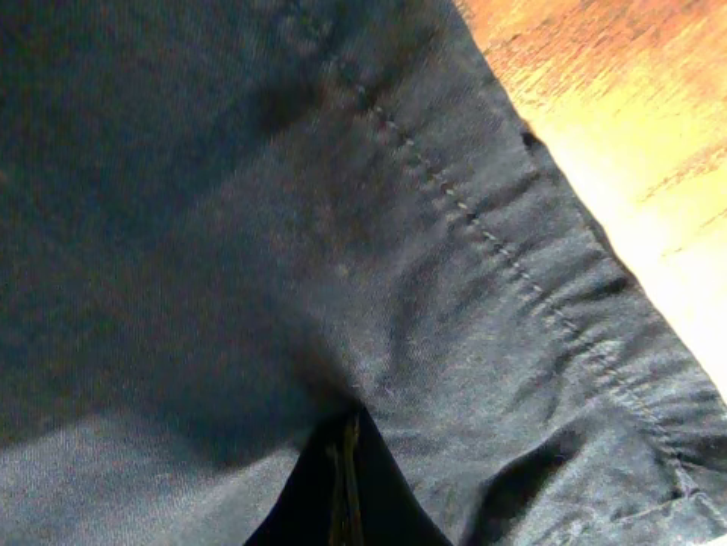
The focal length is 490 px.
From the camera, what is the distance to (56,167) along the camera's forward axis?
0.194 feet

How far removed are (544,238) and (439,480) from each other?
0.183 ft

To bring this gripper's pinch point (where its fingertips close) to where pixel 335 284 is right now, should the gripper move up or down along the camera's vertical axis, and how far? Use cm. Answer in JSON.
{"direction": "up", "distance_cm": 3.3}

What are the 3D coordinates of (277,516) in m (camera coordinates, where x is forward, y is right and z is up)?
(0.058, -0.010, -0.029)

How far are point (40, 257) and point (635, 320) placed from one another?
96 mm

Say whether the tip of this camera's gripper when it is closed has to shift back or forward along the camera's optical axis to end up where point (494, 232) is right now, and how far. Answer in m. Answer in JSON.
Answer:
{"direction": "back", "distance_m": 0.019}

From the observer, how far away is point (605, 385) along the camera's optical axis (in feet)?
0.314

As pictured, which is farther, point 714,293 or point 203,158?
point 714,293

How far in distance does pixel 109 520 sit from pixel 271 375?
0.149 feet

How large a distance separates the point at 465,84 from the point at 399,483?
0.053 meters

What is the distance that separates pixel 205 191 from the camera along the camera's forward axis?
6.5cm

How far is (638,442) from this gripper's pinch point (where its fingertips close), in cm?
6.5

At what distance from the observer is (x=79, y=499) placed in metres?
0.086

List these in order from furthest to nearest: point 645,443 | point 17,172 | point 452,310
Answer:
point 645,443, point 452,310, point 17,172

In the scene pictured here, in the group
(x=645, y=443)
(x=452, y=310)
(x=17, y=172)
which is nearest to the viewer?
(x=17, y=172)

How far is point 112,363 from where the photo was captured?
74 millimetres

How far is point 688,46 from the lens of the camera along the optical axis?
6.5cm

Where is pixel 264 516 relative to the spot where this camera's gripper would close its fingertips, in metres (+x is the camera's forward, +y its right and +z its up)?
(0.004, -0.015, -0.015)

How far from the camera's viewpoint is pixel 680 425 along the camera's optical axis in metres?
0.107

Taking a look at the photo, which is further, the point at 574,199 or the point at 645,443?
the point at 645,443

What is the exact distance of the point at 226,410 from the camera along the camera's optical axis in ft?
0.273

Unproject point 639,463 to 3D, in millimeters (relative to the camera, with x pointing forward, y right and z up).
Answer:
(110, 61, -42)

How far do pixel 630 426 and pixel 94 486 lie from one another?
0.345 feet

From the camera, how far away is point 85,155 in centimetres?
5.9

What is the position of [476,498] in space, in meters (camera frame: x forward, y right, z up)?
(0.109, 0.025, -0.049)

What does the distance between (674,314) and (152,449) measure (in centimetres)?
9.6
